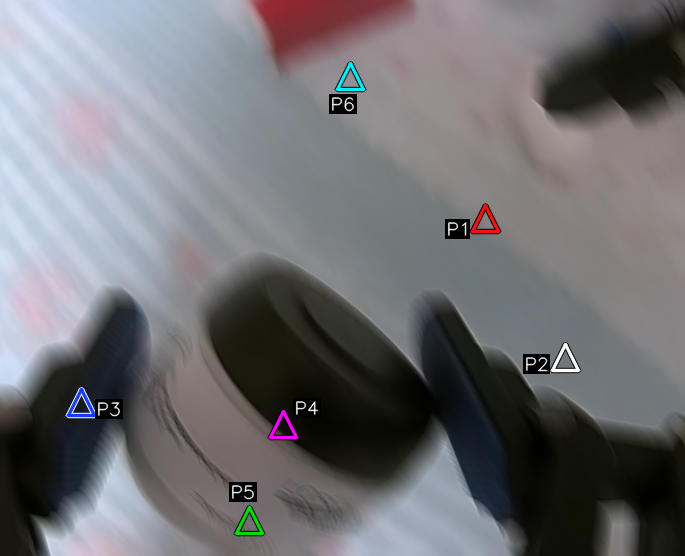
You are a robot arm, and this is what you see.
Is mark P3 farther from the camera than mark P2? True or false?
false
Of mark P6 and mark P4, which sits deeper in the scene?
mark P6
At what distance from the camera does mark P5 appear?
roughly 3 inches
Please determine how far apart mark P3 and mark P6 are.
roughly 9 inches
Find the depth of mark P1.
roughly 10 inches
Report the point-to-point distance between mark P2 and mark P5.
roughly 8 inches
